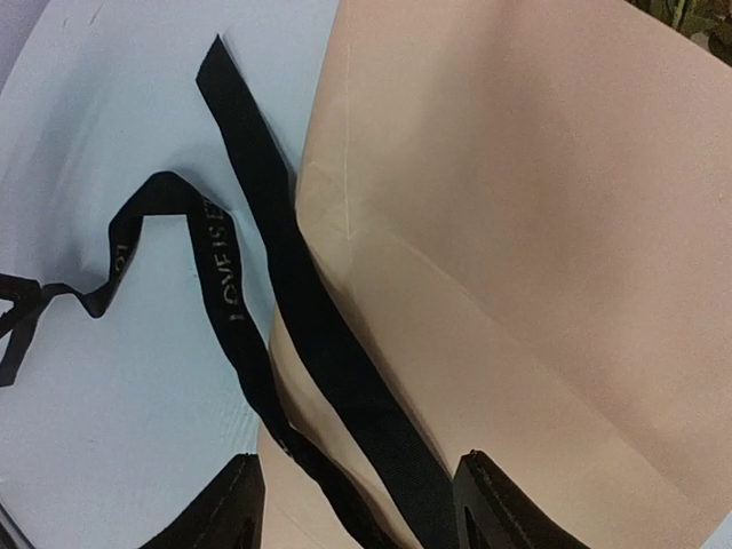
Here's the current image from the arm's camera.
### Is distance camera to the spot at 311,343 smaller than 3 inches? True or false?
False

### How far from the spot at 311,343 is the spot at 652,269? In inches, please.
6.3

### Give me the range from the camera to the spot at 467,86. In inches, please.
6.6

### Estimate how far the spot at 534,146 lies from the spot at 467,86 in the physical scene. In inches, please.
1.7

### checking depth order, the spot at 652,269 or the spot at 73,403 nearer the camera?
spot at 652,269

